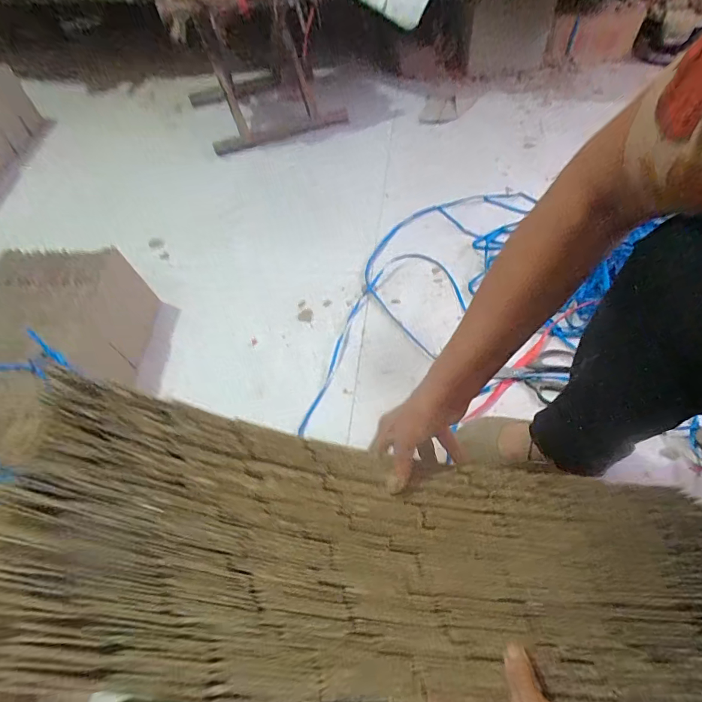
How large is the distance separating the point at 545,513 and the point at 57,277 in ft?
2.56

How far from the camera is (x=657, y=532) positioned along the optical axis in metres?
0.40

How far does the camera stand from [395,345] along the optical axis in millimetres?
776

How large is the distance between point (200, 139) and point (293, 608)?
1.11m

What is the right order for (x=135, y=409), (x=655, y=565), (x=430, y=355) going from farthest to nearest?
(x=430, y=355) > (x=135, y=409) > (x=655, y=565)

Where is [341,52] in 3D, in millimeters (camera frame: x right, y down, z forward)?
(-15, -799, 1292)

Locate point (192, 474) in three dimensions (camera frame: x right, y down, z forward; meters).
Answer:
(-0.156, 0.126, 0.443)

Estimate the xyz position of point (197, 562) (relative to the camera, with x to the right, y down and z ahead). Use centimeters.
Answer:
(-13.7, 19.4, 39.2)

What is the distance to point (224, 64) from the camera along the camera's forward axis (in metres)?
1.23

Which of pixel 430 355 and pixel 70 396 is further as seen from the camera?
pixel 430 355

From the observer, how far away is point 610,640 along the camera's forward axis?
14.07 inches

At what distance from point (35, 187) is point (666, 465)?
4.804ft

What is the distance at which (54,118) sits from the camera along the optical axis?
1.33 m

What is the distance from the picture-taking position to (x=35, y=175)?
1.17 metres

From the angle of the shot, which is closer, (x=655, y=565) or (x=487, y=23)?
(x=655, y=565)

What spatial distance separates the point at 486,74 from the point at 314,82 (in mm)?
489

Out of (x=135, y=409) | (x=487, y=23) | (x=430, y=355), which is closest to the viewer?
(x=135, y=409)

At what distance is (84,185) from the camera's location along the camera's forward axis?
121.8 cm

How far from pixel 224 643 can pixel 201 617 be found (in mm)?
31

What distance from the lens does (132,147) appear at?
1204mm

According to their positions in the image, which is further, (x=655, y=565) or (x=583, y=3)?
(x=583, y=3)

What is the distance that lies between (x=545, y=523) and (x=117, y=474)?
426mm

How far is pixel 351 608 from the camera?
14.61 inches
